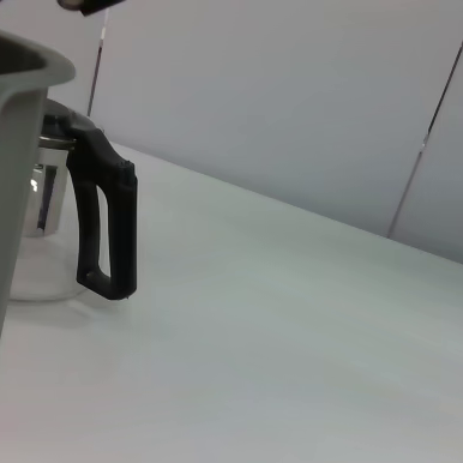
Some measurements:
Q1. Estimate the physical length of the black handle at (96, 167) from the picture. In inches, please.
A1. Roughly 4.3 inches

